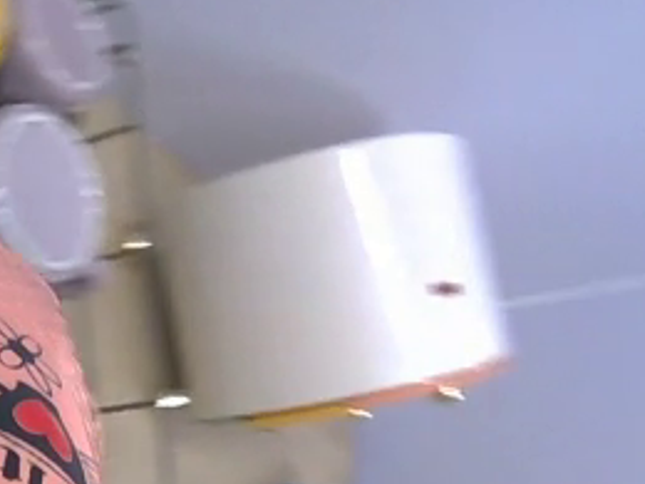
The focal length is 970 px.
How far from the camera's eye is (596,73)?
0.792 meters

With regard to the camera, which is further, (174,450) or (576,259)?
(576,259)

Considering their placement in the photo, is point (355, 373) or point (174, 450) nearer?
point (355, 373)

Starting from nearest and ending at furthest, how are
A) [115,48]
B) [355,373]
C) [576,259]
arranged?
[355,373] < [115,48] < [576,259]

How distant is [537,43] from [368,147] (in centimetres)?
17.5

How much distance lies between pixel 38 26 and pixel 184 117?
259 millimetres

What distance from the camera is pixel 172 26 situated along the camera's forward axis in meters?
0.720

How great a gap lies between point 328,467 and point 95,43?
560 mm

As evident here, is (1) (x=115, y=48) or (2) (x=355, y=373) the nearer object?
(2) (x=355, y=373)

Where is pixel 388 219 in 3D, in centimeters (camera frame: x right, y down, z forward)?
(4.1, -1.3, 66.2)

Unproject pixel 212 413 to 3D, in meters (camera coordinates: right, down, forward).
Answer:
(-0.081, 0.125, 0.700)

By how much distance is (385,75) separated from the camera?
782 mm

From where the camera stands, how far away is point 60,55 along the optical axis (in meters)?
0.574

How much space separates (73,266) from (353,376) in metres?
0.204

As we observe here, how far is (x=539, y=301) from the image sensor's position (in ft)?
3.678

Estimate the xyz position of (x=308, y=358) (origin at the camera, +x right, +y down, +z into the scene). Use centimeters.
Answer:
(-1.0, 7.8, 65.1)

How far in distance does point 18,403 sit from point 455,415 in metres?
1.013

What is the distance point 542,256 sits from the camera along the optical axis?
104.6 centimetres

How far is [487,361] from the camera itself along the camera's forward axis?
2.263 ft

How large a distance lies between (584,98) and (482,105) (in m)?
0.077

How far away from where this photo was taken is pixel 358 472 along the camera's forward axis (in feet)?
3.594

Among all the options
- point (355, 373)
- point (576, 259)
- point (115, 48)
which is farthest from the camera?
point (576, 259)

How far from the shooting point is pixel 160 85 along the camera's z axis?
2.558 ft
